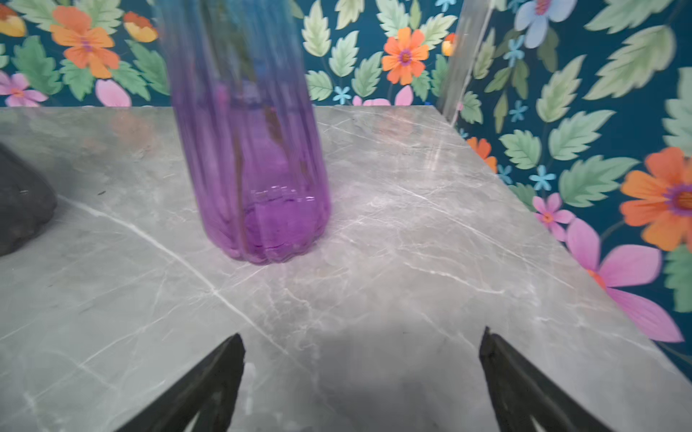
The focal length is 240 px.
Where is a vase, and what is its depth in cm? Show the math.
Location: (241, 104)
Edges: (180, 139), (313, 112)
Size in pixels = √((313 - 180)² + (139 - 112)²) = 136 px
Actual size ≈ 8.5 cm
Depth = focal length · actual size / size in pixels = 240 · 8.5 / 136 = 15.0 cm
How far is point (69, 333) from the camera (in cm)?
16.1
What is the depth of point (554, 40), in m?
0.31
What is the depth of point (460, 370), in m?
0.16
